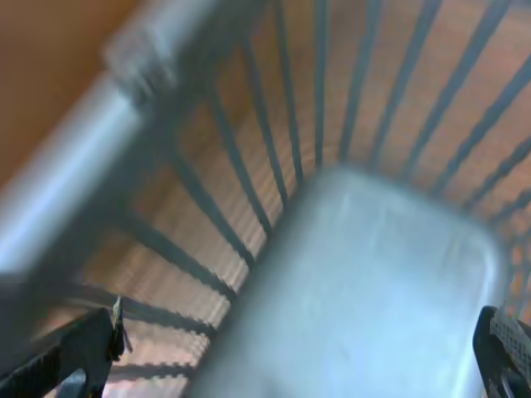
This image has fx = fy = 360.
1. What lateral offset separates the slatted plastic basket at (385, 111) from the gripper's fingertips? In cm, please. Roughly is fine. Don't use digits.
right: eight centimetres
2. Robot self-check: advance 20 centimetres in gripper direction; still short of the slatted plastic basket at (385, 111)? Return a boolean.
true
